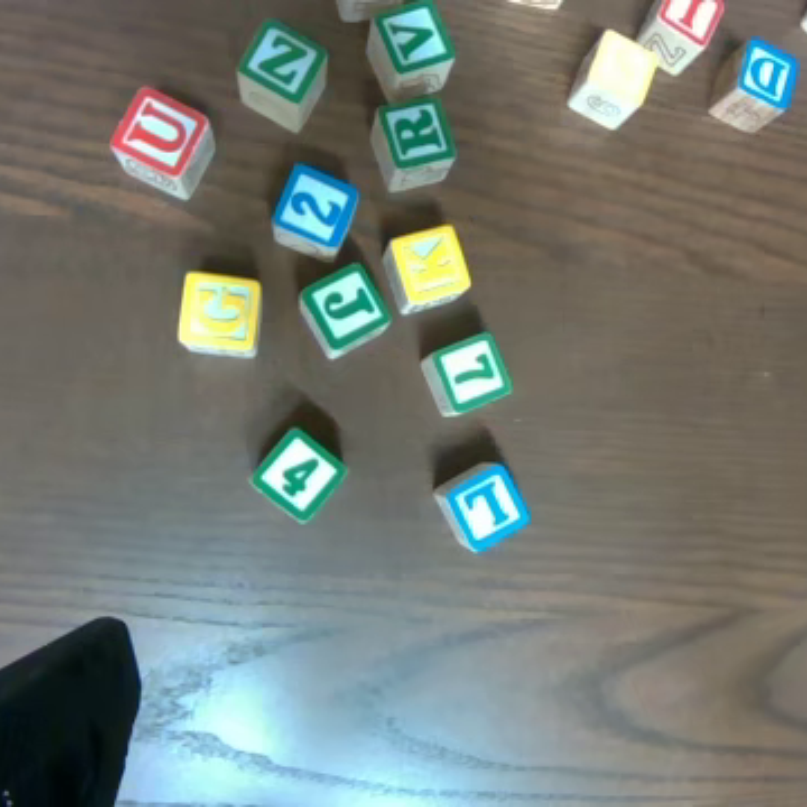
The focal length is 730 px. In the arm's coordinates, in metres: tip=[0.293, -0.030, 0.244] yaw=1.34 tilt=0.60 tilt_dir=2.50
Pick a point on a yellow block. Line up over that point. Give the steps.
Yellow block: at (220, 312)
Spot straight below the gripper: (336, 521)
Error right in the image ~ -0.052 m
Error up in the image ~ 0.089 m
Image right, in the arm's axes = (cos(yaw), sin(yaw)) = (cos(1.34), sin(1.34)) = (0.229, 0.973)
Image up, in the arm's axes = (-sin(yaw), cos(yaw)) = (-0.973, 0.229)
Move = error right * image right + error up * image up = -0.052 * (0.229, 0.973) + 0.089 * (-0.973, 0.229) = (-0.099, -0.030) m
New position = tip + move = (0.293, -0.030) + (-0.099, -0.030) = (0.194, -0.060) m
Length of the move = sqrt((-0.099)**2 + (-0.030)**2) = 0.103 m
Lined up to begin with (within 0.02 m)? 0.103 >= 0.02, so no
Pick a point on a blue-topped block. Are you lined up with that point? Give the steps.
Blue-topped block: at (321, 198)
Spot straight below the gripper: (336, 521)
Error right in the image ~ -0.013 m
Error up in the image ~ 0.141 m
Image right, in the arm's axes = (cos(yaw), sin(yaw)) = (cos(1.34), sin(1.34)) = (0.229, 0.973)
Image up, in the arm's axes = (-sin(yaw), cos(yaw)) = (-0.973, 0.229)
Move = error right * image right + error up * image up = -0.013 * (0.229, 0.973) + 0.141 * (-0.973, 0.229) = (-0.140, 0.020) m
New position = tip + move = (0.293, -0.030) + (-0.140, 0.020) = (0.153, -0.010) m
Length of the move = sqrt((-0.140)**2 + 0.020**2) = 0.141 m
Lined up (within 0.02 m)? 0.141 >= 0.02, so no
